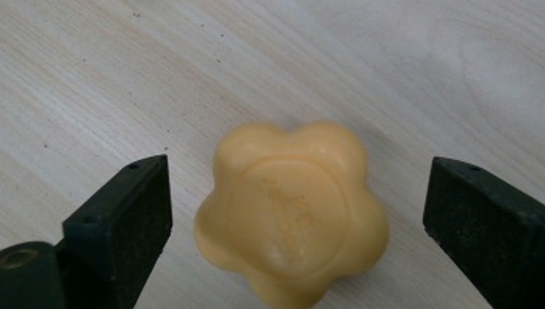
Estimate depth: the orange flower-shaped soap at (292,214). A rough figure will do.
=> 10 cm
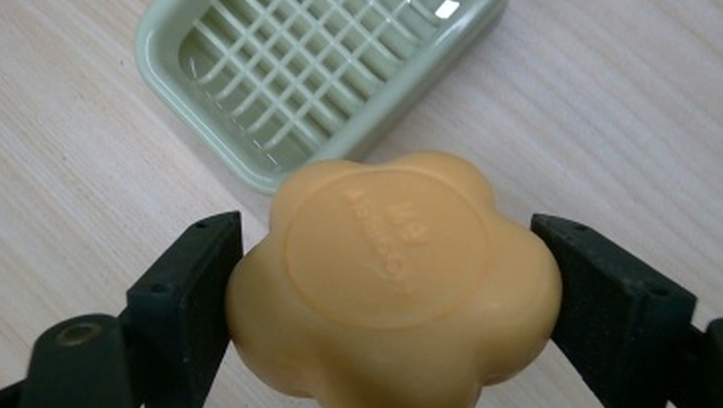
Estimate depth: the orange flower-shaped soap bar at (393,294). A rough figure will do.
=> 7 cm
